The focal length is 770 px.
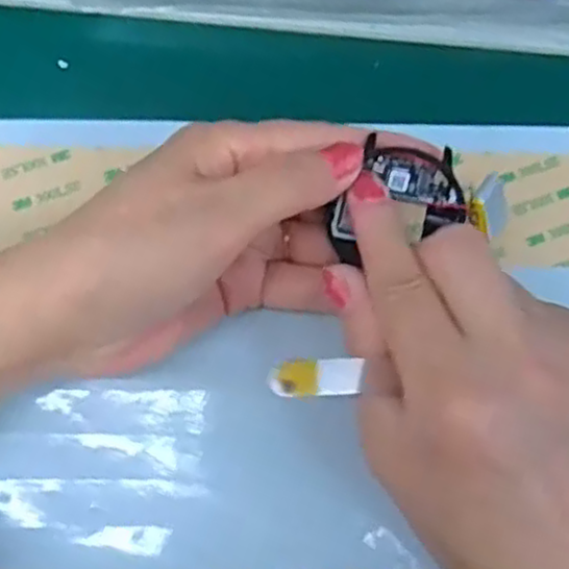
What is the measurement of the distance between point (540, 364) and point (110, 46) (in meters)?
0.220

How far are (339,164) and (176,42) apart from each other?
133 millimetres

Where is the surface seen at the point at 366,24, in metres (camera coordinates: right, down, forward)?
(0.033, -0.106, 0.305)

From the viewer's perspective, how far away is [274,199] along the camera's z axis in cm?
22.5

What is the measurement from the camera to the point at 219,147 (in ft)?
0.766

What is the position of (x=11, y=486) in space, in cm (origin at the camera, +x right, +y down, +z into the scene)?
(-9.3, 6.8, 26.3)

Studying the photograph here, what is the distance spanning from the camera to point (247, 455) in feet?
0.938

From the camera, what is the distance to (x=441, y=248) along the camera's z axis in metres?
0.222

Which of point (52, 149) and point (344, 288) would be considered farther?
point (52, 149)

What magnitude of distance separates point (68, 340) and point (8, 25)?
15.4cm

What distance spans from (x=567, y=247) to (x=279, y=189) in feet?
0.421

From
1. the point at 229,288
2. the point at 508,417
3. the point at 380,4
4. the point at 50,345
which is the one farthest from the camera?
the point at 380,4

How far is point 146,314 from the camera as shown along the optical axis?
9.00 inches

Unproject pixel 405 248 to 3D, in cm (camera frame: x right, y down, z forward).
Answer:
(3.6, -1.1, 22.7)

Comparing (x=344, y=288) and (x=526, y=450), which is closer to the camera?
(x=526, y=450)

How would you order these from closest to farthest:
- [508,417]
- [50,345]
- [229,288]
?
[508,417] → [50,345] → [229,288]

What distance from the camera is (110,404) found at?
10.84 inches

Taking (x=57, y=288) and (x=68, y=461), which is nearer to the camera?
(x=57, y=288)

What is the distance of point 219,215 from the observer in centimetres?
21.7

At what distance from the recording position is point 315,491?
28.3 centimetres

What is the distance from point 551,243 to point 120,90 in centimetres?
19.4

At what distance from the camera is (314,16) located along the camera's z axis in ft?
0.991

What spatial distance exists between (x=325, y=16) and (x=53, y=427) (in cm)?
18.8
